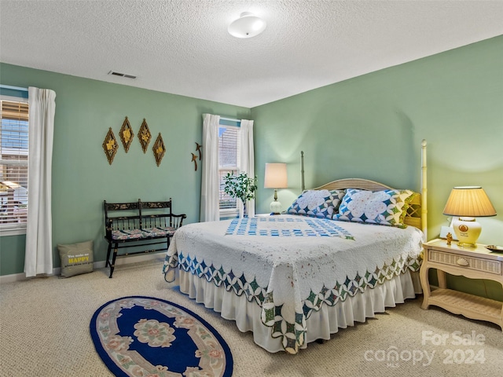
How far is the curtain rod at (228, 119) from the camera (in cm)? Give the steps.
Edges: (220, 117), (240, 120)
True span ≈ 36.4 cm
Span in the image = √((240 - 220)² + (120 - 117)²) = 20 px
Focal length ≈ 310 px
Distance from the camera = focal length · true span / span in the image = 310 · 36.4 / 20 = 564.2 cm
